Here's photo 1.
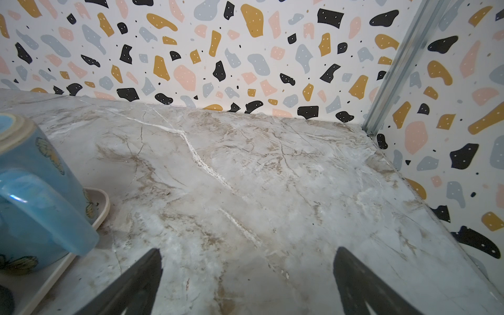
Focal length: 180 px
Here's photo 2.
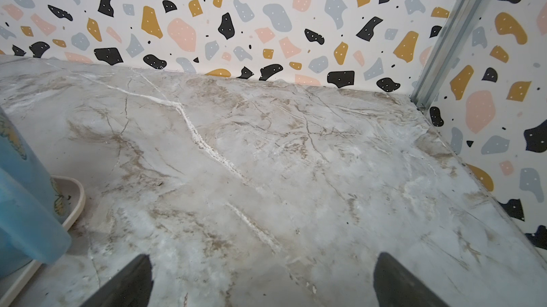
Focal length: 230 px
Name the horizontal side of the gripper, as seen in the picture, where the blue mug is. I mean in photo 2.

Left.

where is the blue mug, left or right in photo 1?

Left.

